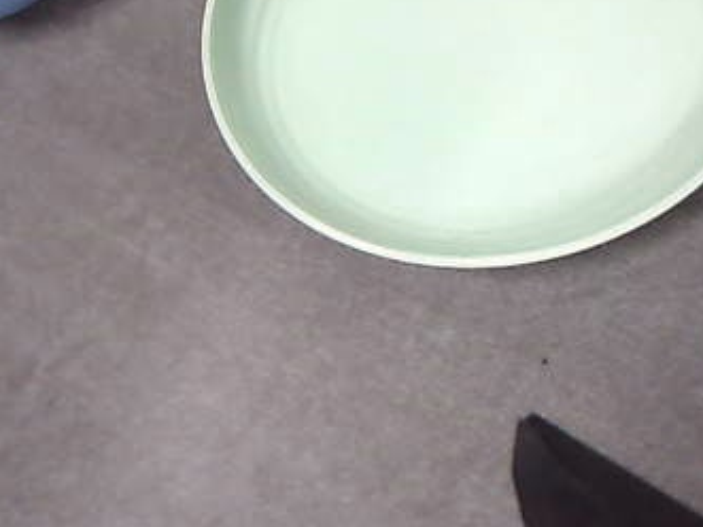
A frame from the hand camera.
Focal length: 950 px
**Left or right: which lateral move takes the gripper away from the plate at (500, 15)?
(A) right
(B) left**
B

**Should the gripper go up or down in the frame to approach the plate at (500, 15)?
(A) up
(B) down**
A

